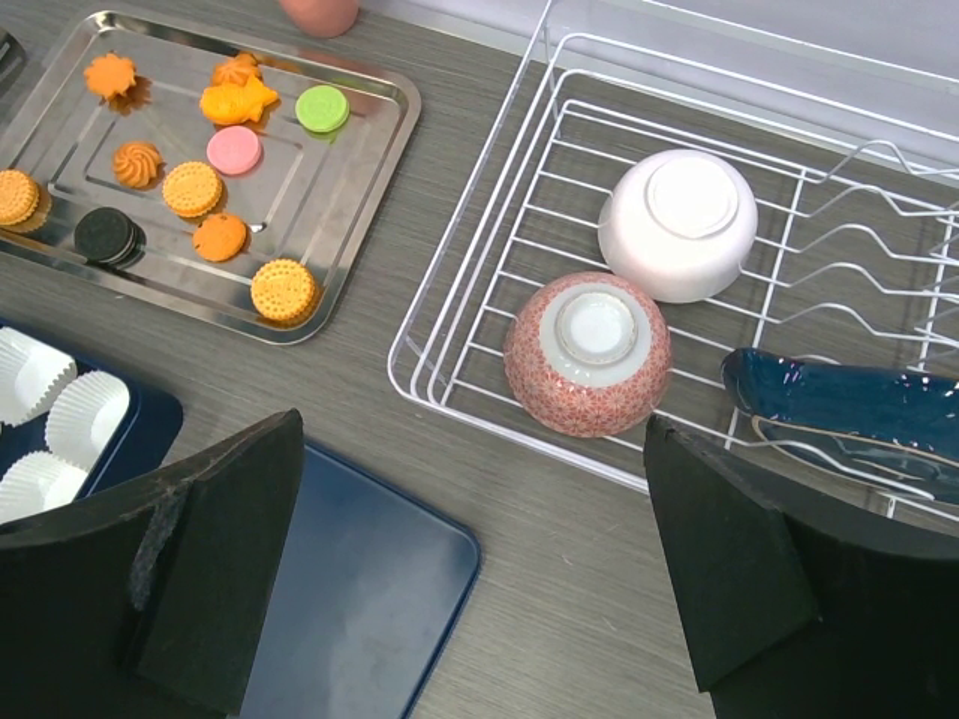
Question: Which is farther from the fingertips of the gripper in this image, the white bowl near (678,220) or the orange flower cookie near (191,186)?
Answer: orange flower cookie

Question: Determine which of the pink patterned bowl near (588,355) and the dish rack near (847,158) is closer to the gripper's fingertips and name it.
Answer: pink patterned bowl

